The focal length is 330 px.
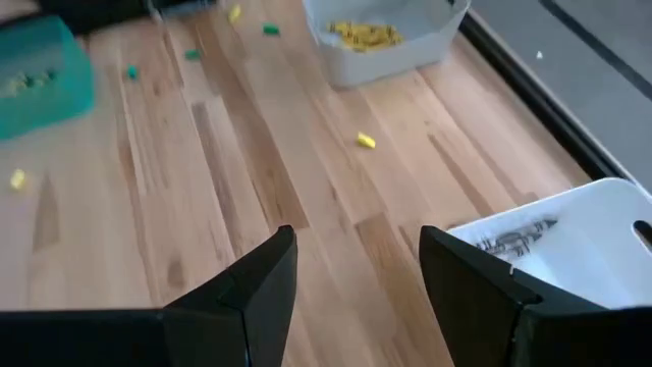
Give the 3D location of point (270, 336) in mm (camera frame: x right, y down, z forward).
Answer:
(-14, 34, 73)

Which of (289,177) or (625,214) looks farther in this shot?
(289,177)

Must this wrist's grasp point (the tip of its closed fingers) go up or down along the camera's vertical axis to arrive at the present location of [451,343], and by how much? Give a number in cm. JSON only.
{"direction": "down", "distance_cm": 2.2}

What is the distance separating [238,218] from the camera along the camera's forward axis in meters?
0.38

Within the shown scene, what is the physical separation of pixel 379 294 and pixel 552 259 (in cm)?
18.2

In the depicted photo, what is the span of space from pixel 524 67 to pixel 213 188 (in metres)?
0.44

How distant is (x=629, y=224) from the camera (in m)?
0.29

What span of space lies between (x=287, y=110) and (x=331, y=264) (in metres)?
0.21

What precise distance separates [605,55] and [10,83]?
2104mm

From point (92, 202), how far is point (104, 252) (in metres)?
0.07

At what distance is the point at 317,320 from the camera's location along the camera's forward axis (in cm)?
32.5

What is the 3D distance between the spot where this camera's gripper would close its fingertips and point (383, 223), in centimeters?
26.3

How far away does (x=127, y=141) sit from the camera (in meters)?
0.43

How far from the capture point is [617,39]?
5.189ft

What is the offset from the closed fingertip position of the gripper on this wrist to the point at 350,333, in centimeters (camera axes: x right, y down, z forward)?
(0.8, 12.7, 20.9)

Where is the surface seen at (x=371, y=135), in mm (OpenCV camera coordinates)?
(49, -61, 418)

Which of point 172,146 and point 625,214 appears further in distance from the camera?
point 172,146

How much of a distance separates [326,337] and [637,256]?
292mm

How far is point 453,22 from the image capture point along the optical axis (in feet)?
1.36

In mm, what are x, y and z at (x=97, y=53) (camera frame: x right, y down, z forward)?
(-366, -202, 508)

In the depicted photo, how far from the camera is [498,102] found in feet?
1.42

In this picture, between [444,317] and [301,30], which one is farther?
[301,30]

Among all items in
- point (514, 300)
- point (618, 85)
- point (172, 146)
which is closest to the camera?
point (514, 300)

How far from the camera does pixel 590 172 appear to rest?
0.38 meters

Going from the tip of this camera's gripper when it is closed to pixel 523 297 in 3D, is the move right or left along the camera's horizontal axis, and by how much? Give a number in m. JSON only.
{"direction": "right", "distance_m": 0.025}

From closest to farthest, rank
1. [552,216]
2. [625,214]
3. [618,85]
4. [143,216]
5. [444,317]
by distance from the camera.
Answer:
[444,317]
[625,214]
[552,216]
[143,216]
[618,85]

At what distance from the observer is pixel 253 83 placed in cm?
46.6
